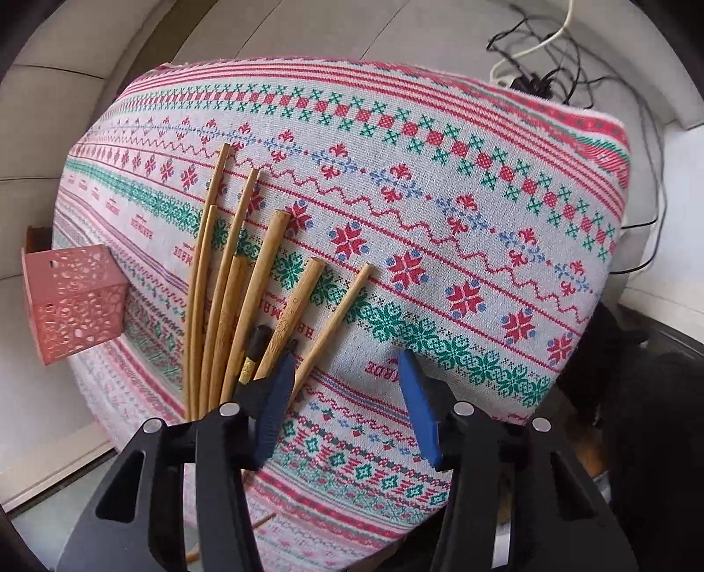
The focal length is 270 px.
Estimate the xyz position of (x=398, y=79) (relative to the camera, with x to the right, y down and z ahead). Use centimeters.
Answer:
(2.4, -9.7, 9.5)

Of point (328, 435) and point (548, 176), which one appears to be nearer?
point (548, 176)

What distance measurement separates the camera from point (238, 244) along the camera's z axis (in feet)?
0.447

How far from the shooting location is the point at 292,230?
0.124m

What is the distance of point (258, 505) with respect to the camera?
7.44 inches

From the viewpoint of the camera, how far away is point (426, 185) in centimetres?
10.1

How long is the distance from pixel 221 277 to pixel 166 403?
160mm

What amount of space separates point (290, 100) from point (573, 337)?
0.182m

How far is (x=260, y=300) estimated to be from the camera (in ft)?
0.455

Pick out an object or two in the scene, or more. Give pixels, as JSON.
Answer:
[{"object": "power strip", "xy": [528, 79]}]

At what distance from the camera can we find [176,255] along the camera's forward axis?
6.06 inches

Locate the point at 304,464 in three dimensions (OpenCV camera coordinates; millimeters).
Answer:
(-29, 118, 155)

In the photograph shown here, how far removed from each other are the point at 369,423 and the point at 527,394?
8.4 centimetres

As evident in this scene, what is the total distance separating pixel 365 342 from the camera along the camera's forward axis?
0.124 m

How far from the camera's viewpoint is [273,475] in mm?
168

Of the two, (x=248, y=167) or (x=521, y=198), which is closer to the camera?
(x=521, y=198)

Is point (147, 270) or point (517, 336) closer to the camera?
point (517, 336)

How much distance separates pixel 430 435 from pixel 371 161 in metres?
0.106
